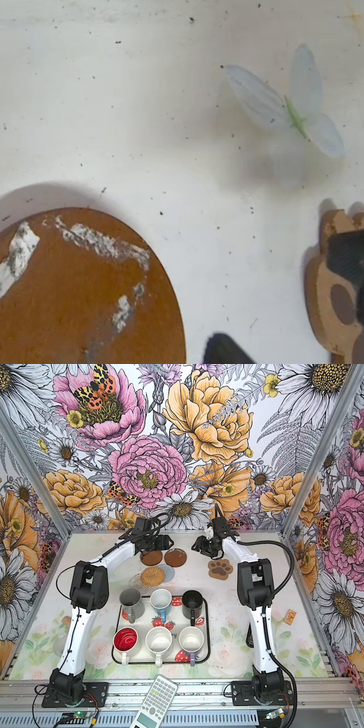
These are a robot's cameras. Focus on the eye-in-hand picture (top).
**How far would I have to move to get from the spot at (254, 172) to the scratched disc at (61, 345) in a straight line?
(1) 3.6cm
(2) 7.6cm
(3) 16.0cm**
(3) 16.0cm

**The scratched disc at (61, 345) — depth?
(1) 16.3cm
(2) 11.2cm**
(1) 16.3cm

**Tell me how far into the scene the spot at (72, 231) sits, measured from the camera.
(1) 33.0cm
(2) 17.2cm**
(2) 17.2cm

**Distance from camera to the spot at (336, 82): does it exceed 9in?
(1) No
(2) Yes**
(2) Yes

